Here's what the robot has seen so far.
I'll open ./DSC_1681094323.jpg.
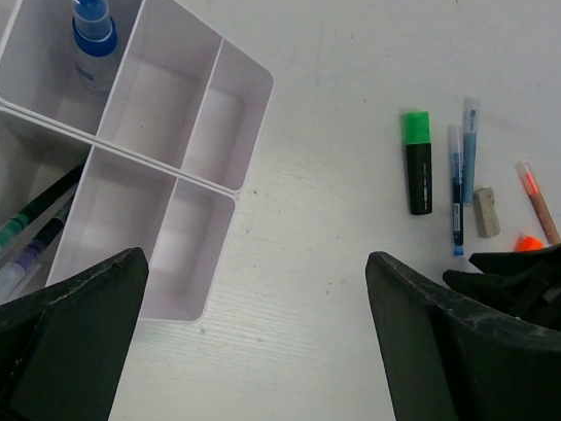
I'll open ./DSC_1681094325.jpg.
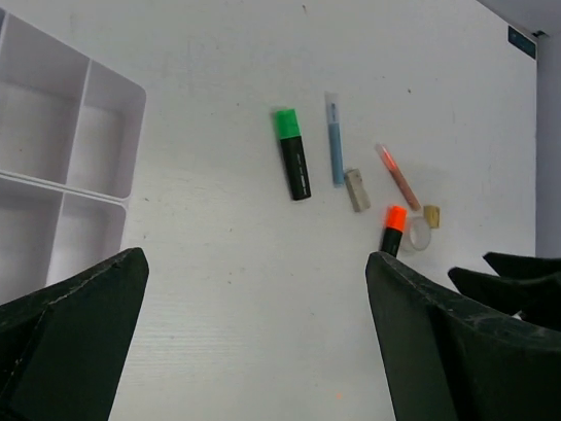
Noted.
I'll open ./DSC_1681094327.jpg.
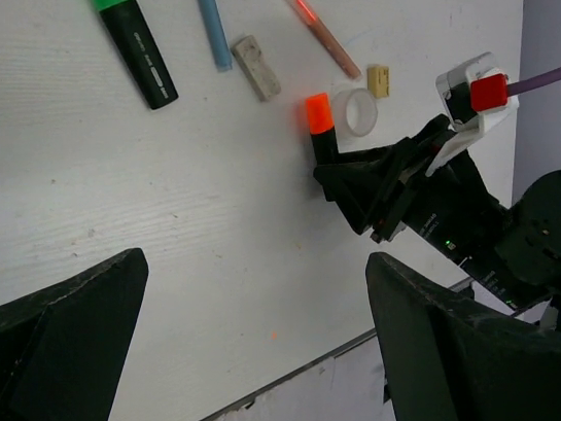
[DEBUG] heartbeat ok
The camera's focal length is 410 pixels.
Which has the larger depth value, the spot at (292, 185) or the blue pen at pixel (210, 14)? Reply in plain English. The spot at (292, 185) is deeper.
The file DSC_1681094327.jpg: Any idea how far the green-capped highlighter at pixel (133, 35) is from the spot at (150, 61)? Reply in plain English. It's about 20 mm.
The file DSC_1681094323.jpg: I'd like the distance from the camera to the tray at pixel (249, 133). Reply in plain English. It's about 321 mm away.
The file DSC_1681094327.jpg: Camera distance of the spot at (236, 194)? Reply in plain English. About 363 mm from the camera.
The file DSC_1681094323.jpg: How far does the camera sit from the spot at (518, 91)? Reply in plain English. It's 478 mm away.
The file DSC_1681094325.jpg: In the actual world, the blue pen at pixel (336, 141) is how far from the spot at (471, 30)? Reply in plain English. ~397 mm
